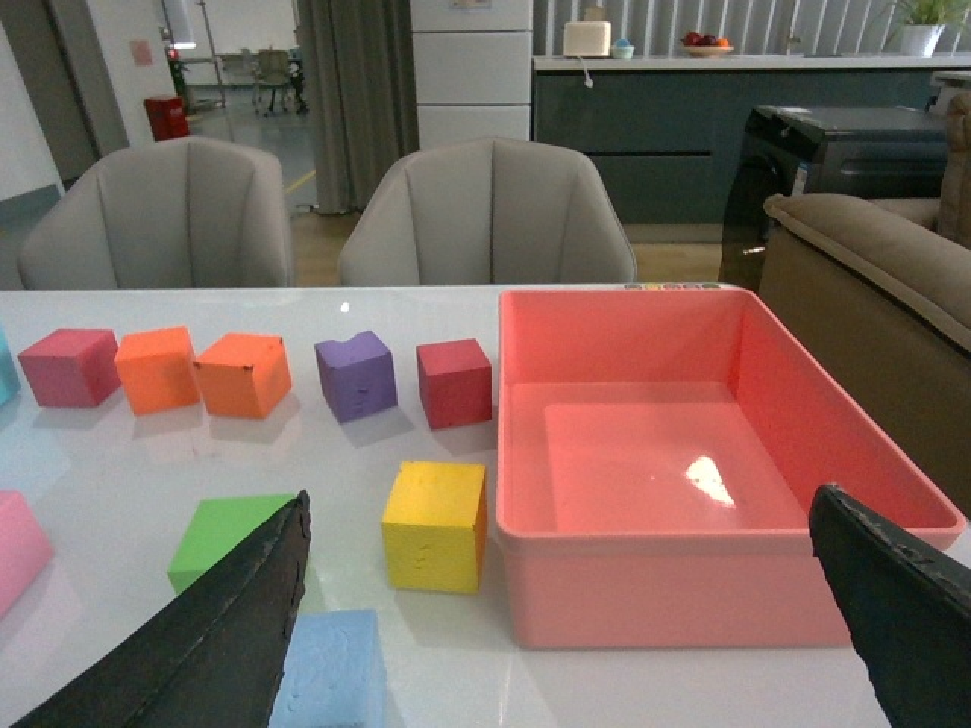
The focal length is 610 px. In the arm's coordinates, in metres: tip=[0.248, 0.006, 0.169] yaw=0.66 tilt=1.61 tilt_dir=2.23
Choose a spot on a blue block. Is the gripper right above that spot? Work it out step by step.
Blue block: pixel (336, 678)
Where the gripper would land: below the image
Gap right in the image ≈ -0.086 m
Gap up in the image ≈ 0.107 m
Image right, in the arm's axes = (cos(yaw), sin(yaw)) = (cos(0.66), sin(0.66)) = (0.790, 0.613)
Image up, in the arm's axes = (-sin(yaw), cos(yaw)) = (-0.613, 0.790)
Move = gap right × image right + gap up × image up = -0.086 × (0.790, 0.613) + 0.107 × (-0.613, 0.790) = (-0.134, 0.032) m
Goal = tip + move = (0.248, 0.006) + (-0.134, 0.032) = (0.114, 0.038) m
Length of the move = √((-0.134)² + 0.032²) = 0.138 m
Lined up (within 0.02 m)? 0.138 ≥ 0.02, so no
